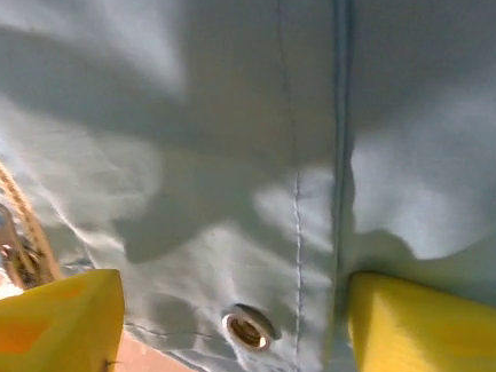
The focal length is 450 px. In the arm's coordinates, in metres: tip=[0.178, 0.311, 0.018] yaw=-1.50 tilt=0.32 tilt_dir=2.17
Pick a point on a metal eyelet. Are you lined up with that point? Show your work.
Metal eyelet: at (249, 325)
Going straight down, the gripper lands at: (239, 288)
Offset right in the image ≈ 0.003 m
Offset up in the image ≈ -0.011 m
Image right, in the arm's axes = (cos(yaw), sin(yaw)) = (cos(-1.50), sin(-1.50)) = (0.071, -0.997)
Image up, in the arm's axes = (-sin(yaw), cos(yaw)) = (0.997, 0.071)
Move = offset right × image right + offset up × image up = 0.003 × (0.071, -0.997) + (-0.011) × (0.997, 0.071) = (-0.011, -0.004) m
Target = tip + move = (0.178, 0.311) + (-0.011, -0.004) = (0.167, 0.307) m
Distance to move = √((-0.011)² + (-0.004)²) = 0.012 m
Lined up (within 0.02 m)? 0.012 < 0.02, so yes
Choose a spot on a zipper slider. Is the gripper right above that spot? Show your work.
Zipper slider: at (7, 240)
Going straight down, the gripper lands at: (239, 288)
Offset right in the image ≈ -0.062 m
Offset up in the image ≈ -0.007 m (as if seen from straight overhead; perspective puts the point's pixel above the landing spot)
Image right, in the arm's axes = (cos(yaw), sin(yaw)) = (cos(-1.50), sin(-1.50)) = (0.071, -0.997)
Image up, in the arm's axes = (-sin(yaw), cos(yaw)) = (0.997, 0.071)
Move = offset right × image right + offset up × image up = -0.062 × (0.071, -0.997) + (-0.007) × (0.997, 0.071) = (-0.011, 0.061) m
Target = tip + move = (0.178, 0.311) + (-0.011, 0.061) = (0.167, 0.372) m
Distance to move = √((-0.011)² + 0.061²) = 0.062 m
Lined up (within 0.02 m)? 0.062 ≥ 0.02, so no
